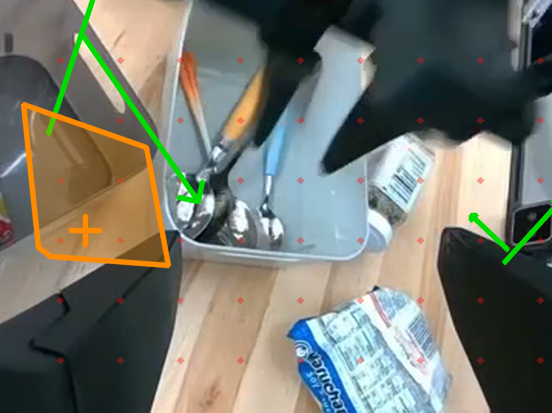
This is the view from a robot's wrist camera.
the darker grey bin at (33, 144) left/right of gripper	left
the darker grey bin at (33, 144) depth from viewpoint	33.2 centimetres
